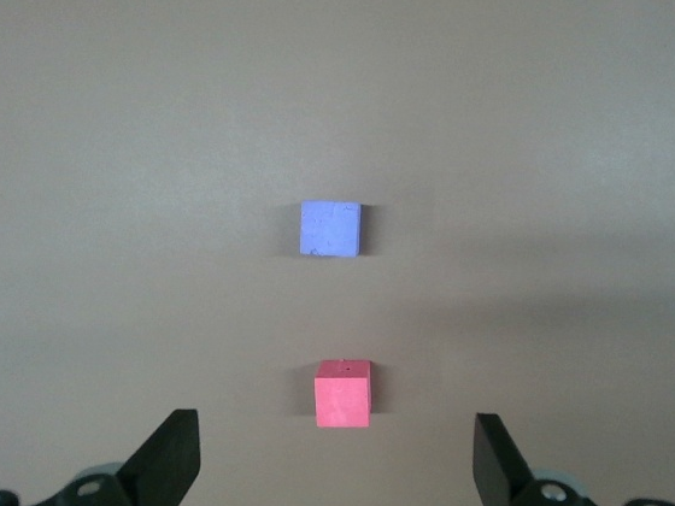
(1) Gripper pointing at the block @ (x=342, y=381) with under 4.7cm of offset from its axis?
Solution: no
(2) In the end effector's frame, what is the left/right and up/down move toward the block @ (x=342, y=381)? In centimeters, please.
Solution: Aligning the claw with the block @ (x=342, y=381) in the gripper's frame takes 1.7cm left and 10.2cm down.
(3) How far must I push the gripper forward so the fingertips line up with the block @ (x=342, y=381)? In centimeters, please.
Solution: Ignoring sideways offset, the block @ (x=342, y=381) is ahead of the fingertips along the gripper's pointing direction by 35.2cm.
